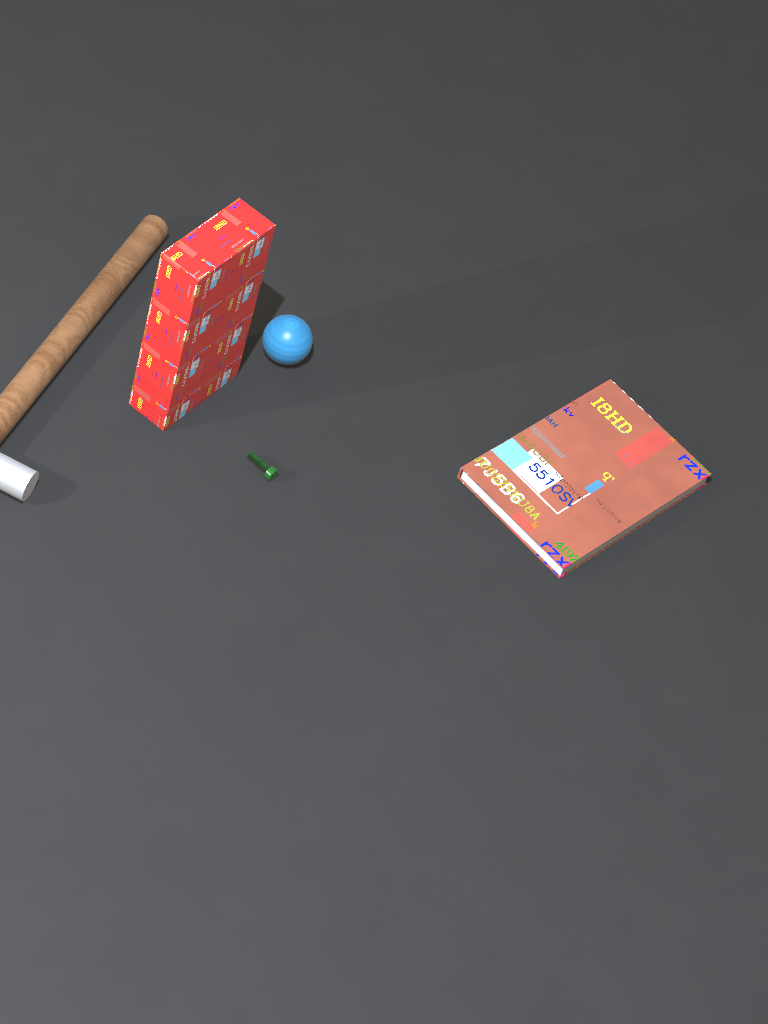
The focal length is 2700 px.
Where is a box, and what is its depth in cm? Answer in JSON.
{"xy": [200, 313], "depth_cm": 213.9}
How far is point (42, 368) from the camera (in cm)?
221.7
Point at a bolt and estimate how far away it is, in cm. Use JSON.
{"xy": [263, 466], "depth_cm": 222.4}
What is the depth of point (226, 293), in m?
2.156
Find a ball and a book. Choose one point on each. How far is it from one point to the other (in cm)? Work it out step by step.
Ball: at (287, 339), depth ~ 227.7 cm
Book: at (584, 477), depth ~ 228.3 cm
Difference across the image ~ 27.6 cm
Depth difference = 228.3 - 227.7 = 0.6 cm
Distance = sqrt(difference across the image**2 + depth difference**2) = sqrt(27.6**2 + 0.6**2) = 27.6 cm
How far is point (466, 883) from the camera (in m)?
2.025
